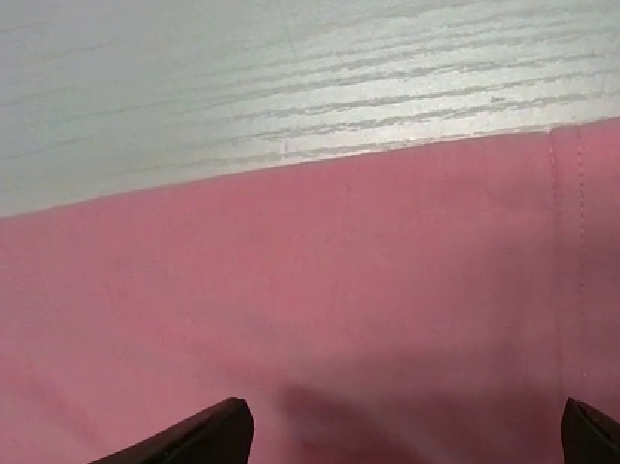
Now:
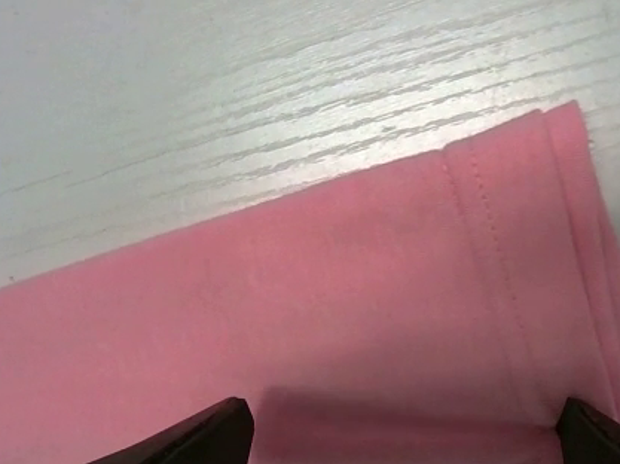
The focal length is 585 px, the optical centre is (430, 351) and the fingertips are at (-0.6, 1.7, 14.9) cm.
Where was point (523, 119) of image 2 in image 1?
out of view
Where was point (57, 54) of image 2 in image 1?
out of view
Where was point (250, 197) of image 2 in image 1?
[351, 147]
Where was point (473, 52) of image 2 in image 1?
[590, 37]
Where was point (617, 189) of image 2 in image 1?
out of view
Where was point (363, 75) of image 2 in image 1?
[481, 44]
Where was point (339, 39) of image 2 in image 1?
[463, 7]
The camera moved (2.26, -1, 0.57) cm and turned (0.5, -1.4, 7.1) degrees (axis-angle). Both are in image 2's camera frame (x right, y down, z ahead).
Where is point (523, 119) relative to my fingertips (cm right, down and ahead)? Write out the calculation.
In image 1: out of view, so can't triangulate
Estimated depth ~ 13.7 cm
Right of the camera = (x - centre x) * depth / focal length = (523 - 430) * 13.7 / 585 = 2.2 cm
Down from the camera = (y - centre y) * depth / focal length = (119 - 351) * 13.7 / 585 = -5.4 cm
Offset = (right, down, depth) - fingertips = (2.2, -5.4, 13.7) - (-0.6, 1.7, 14.9) = (2.8, -7.1, -1.2) cm
Between the fingers? no
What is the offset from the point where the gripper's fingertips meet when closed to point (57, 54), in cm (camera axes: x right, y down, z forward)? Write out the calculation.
In image 1: out of view, so can't triangulate
Estimated depth ~ 14.6 cm
Right of the camera ~ -9.5 cm
Down from the camera ~ -7.5 cm
Offset = (right, down, depth) - fingertips = (-9.5, -7.5, 14.6) - (-0.6, 1.7, 14.9) = (-8.9, -9.2, -0.3) cm
Between the fingers? no
